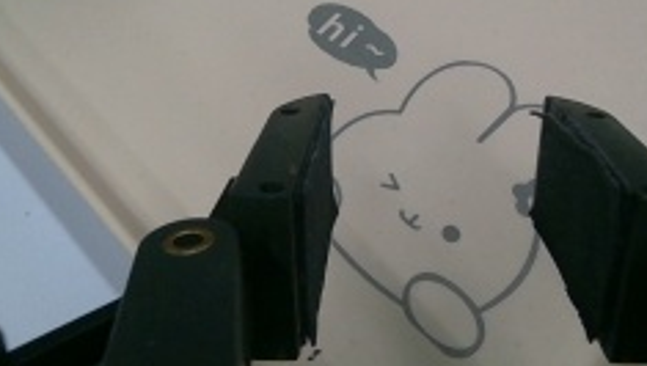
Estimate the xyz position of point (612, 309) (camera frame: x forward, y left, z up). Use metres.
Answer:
(0.081, -0.040, -0.017)

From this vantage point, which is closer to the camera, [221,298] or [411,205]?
[221,298]

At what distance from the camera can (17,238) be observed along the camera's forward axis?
6.19 inches

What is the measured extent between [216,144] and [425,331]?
0.238 feet

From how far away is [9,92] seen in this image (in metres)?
0.17

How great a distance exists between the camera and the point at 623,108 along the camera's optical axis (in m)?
0.16

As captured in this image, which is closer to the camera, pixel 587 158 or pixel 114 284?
pixel 587 158

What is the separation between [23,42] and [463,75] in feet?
0.43

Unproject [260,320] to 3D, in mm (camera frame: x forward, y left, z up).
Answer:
(79, 8, -17)

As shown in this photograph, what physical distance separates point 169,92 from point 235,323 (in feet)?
0.40

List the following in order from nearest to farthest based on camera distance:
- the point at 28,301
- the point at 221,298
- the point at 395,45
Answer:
the point at 221,298
the point at 28,301
the point at 395,45

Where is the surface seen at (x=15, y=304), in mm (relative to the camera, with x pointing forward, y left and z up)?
(150, 71, -28)

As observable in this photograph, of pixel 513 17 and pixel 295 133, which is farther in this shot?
pixel 513 17

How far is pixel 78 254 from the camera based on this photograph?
6.07 inches

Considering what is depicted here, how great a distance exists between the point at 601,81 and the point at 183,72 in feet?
0.40

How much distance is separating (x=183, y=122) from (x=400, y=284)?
0.241 ft

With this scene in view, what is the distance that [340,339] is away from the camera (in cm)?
13.8

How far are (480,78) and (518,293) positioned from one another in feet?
0.21

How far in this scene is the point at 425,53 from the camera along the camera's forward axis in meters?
0.17

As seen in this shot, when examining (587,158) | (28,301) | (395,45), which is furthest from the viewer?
(395,45)

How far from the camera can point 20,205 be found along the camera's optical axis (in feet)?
0.53

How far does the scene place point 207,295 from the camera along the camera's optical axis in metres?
0.06

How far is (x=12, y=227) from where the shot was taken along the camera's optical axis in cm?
15.9
